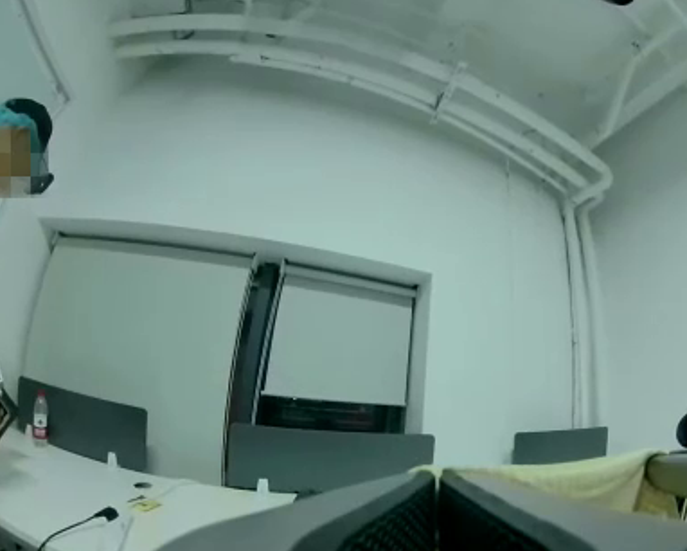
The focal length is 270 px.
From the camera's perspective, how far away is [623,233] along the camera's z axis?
1298 millimetres

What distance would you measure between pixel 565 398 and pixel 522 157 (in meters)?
1.662

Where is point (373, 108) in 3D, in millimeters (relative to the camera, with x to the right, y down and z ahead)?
(133, -1076, 1714)

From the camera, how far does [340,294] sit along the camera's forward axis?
55.23 inches

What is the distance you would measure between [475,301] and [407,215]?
1.886ft

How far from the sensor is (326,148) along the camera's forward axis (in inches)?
60.03

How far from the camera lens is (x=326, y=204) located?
1383 millimetres

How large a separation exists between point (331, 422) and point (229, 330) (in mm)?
628

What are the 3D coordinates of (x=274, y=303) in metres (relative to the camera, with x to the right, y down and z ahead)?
(-0.331, 0.126, 1.346)

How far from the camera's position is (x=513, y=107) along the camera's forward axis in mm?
1286

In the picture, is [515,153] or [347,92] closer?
[515,153]

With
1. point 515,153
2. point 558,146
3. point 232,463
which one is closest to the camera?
point 232,463

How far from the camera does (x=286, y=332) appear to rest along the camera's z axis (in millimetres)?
1308

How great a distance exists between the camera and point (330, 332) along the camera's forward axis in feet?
4.344

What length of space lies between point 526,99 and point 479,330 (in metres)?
1.987

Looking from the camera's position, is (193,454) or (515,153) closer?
(193,454)

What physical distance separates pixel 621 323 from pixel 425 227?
144.9cm

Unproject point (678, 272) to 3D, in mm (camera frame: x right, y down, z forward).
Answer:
(1884, -163, 831)

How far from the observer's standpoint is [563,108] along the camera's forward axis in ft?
5.514

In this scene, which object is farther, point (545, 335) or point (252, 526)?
point (545, 335)

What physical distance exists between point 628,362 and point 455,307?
124.1 centimetres

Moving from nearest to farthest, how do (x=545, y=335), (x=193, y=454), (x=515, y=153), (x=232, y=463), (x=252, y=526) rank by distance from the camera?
(x=252, y=526), (x=232, y=463), (x=193, y=454), (x=545, y=335), (x=515, y=153)

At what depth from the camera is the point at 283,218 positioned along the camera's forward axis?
1326 millimetres
